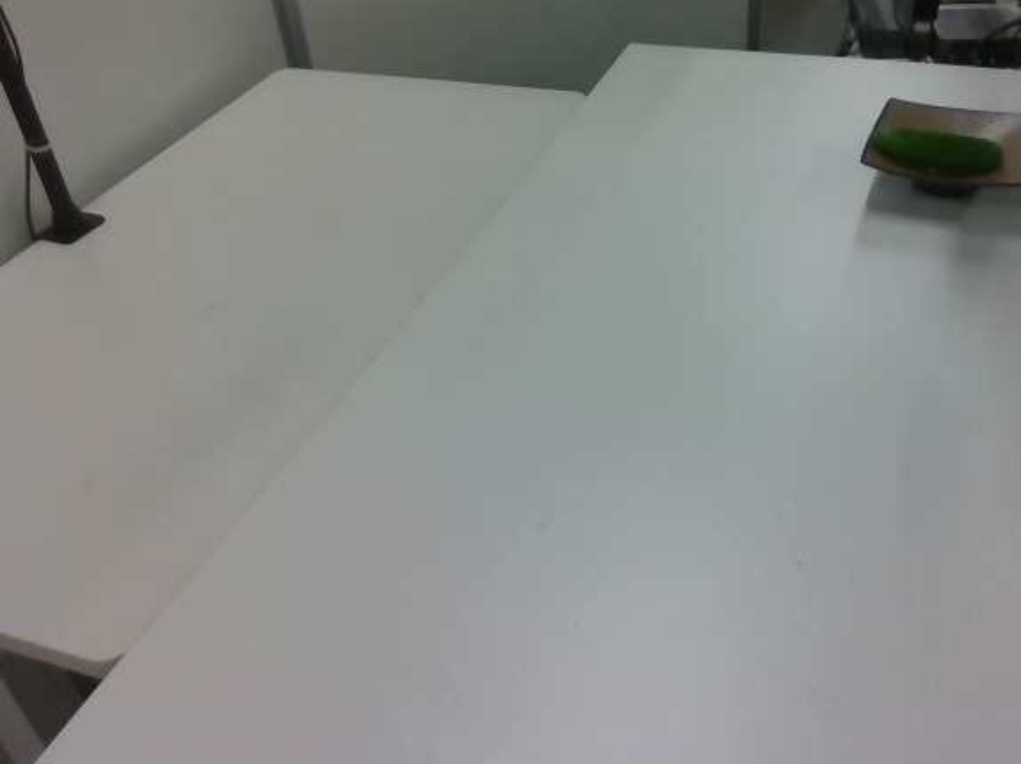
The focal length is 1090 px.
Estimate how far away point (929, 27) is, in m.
1.198
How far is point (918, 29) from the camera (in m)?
1.196
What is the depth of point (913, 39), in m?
1.212
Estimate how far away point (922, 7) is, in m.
1.167
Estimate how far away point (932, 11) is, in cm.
116.2
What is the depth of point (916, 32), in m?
1.199
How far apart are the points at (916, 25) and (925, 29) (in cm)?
1.0
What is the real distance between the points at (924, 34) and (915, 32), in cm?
1.0
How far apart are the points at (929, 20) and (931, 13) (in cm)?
2.2
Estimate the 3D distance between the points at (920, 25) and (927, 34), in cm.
1.6
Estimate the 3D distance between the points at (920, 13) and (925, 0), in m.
0.122
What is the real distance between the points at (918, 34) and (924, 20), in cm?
1.7
